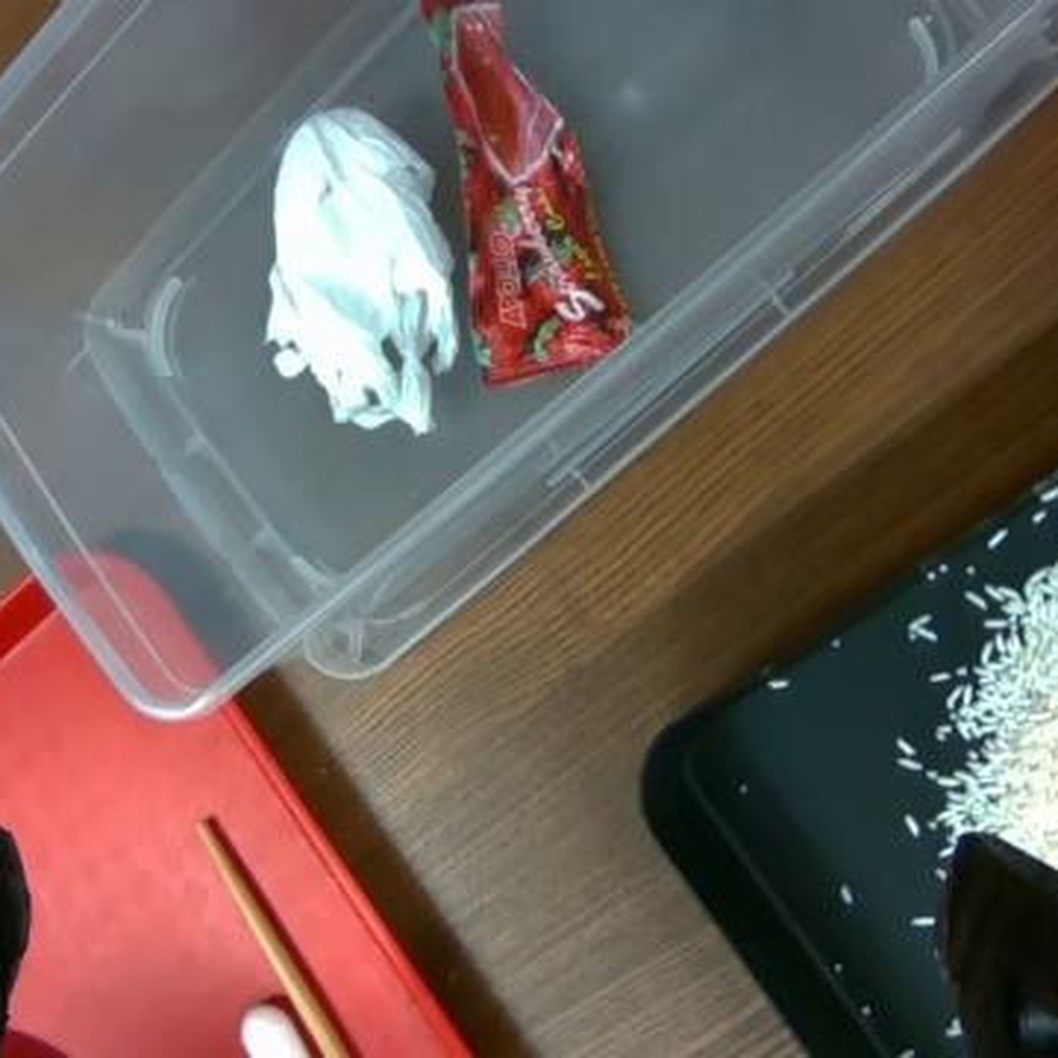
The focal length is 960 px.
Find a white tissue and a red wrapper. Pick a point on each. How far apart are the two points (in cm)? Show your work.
White tissue: pixel (362, 254), depth ≈ 31.6 cm
Red wrapper: pixel (553, 324), depth ≈ 30.1 cm
Gap across the image ≈ 6.8 cm
Depth gap = 31.6 - 30.1 = 1.5 cm
Straight-line distance = √(gap across the image² + depth gap²) = √(6.8² + 1.5²) = 7.0 cm
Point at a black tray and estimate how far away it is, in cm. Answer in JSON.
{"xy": [780, 794], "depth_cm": 30.6}
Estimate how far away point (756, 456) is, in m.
0.31
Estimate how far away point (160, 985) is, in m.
0.37
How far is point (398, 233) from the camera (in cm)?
31.3
